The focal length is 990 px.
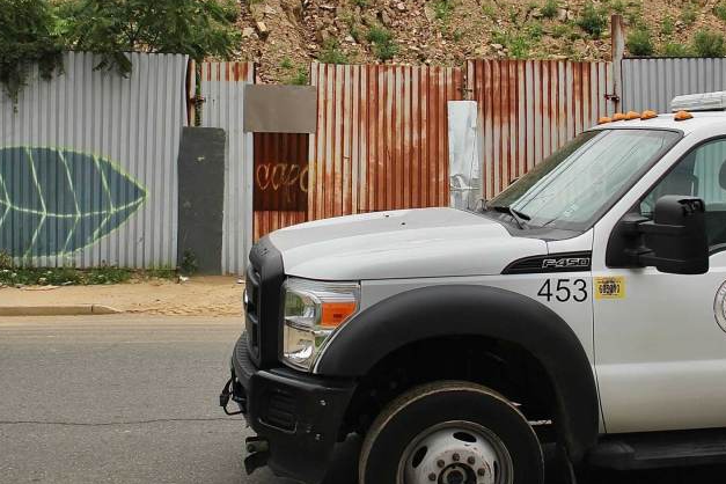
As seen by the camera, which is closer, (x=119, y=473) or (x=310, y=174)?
(x=119, y=473)

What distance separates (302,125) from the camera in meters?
14.1

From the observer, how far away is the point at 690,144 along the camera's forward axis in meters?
4.65

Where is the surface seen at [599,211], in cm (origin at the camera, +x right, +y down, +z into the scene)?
(107, -14, 454)

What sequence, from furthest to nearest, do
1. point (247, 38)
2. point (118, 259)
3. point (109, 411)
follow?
point (247, 38)
point (118, 259)
point (109, 411)

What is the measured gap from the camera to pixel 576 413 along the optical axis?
172 inches

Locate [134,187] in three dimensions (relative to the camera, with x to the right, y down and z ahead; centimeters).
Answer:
(-327, -79, 1399)

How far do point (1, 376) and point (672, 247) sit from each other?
5858 millimetres

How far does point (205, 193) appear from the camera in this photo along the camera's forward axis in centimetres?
1405

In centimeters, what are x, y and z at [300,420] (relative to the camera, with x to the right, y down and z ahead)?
(-27, 76, 425)

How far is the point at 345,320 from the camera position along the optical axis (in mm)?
4255

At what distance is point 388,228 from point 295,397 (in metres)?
1.10

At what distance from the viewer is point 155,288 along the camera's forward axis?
43.3ft

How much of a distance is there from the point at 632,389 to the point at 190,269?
33.7ft

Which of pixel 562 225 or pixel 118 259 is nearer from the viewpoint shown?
pixel 562 225

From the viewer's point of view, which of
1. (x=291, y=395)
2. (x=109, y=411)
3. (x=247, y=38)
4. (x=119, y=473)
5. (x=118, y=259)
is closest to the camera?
(x=291, y=395)

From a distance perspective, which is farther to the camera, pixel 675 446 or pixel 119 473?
pixel 119 473

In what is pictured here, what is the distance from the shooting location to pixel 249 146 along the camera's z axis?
14.1 meters

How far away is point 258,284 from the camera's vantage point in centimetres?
460

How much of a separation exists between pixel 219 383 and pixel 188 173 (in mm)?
6688

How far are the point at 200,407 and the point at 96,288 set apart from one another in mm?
6490

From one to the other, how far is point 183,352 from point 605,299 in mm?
5601

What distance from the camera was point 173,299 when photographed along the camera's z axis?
12.6 meters
